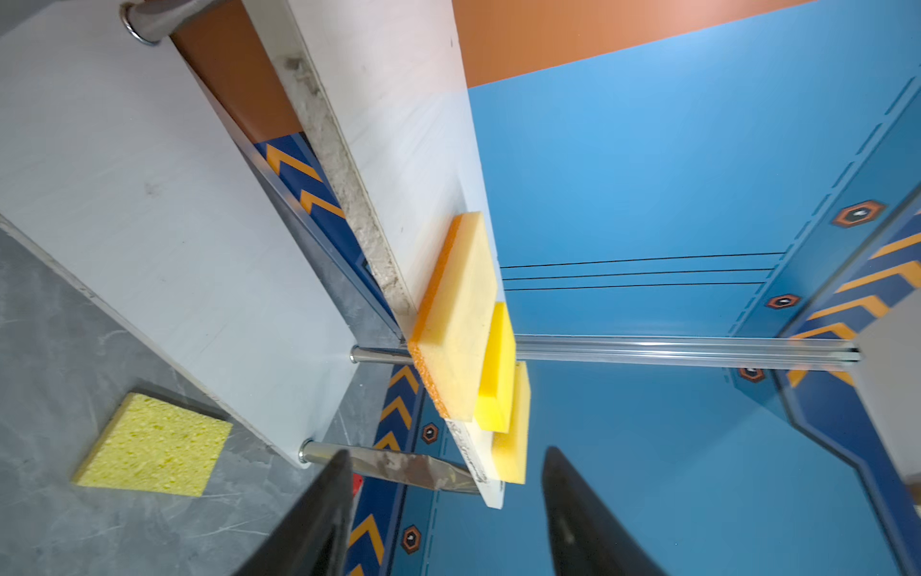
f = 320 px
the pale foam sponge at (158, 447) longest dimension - 117 mm
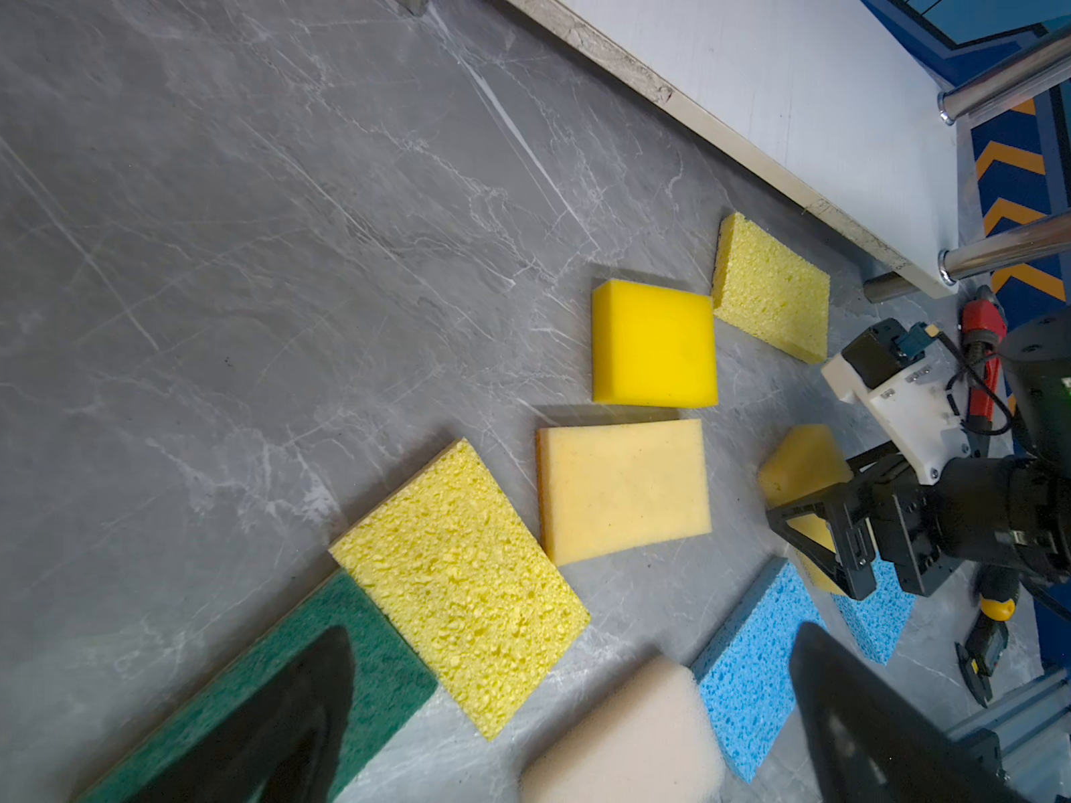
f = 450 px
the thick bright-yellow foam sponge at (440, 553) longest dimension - 118 mm
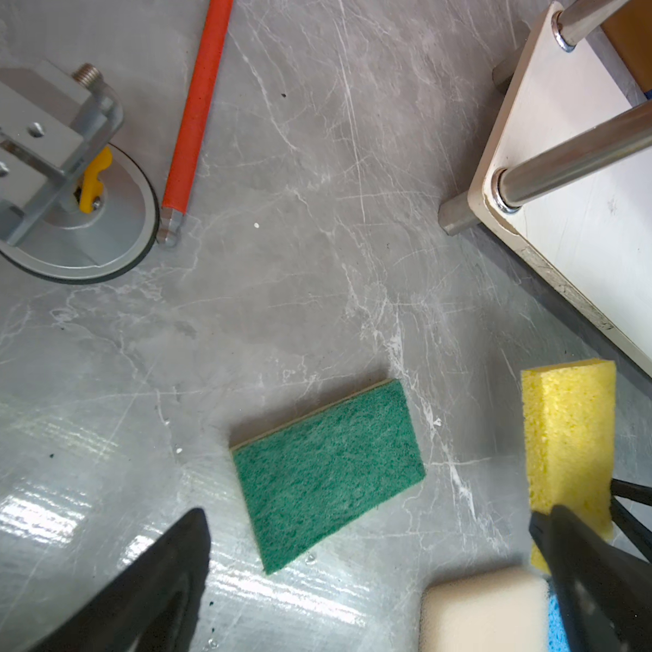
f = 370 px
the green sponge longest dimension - 110 mm
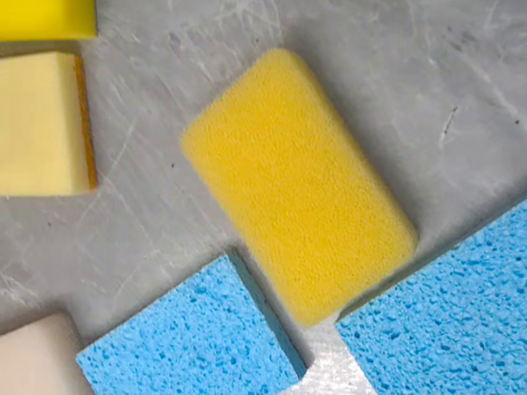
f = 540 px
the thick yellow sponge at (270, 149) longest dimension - 115 mm
